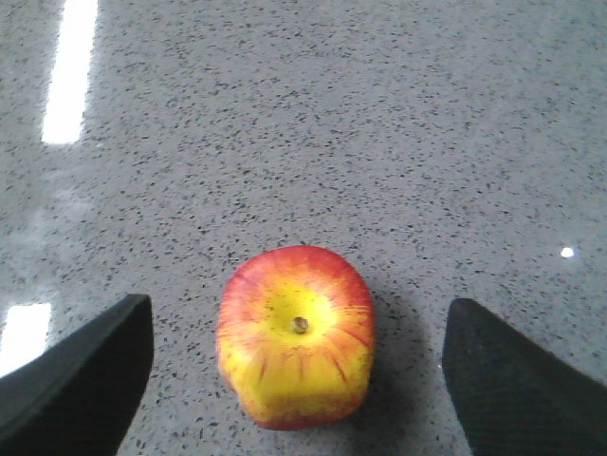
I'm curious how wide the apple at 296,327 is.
59 mm.
